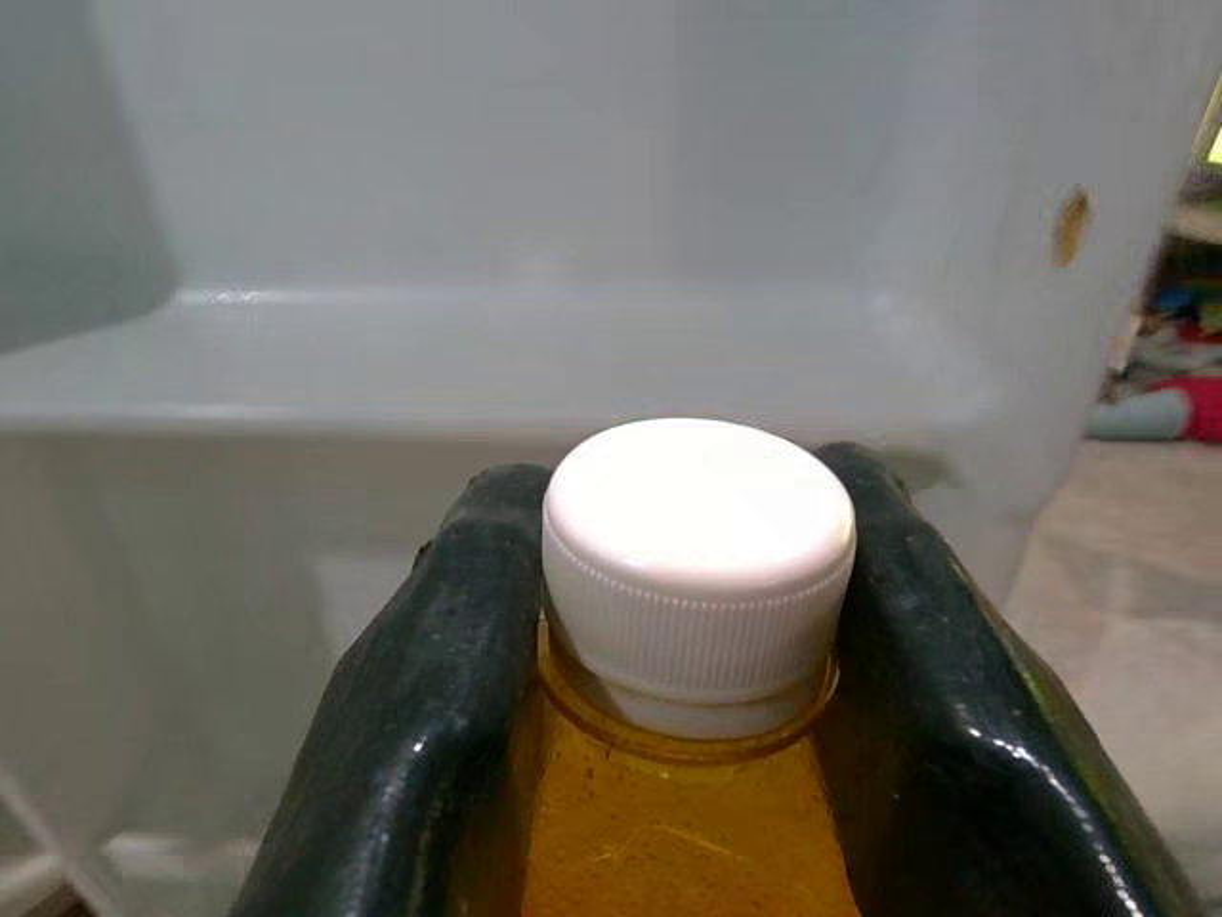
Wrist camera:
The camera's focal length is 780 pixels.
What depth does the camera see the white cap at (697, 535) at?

65 mm.

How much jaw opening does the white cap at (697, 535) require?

26 mm.

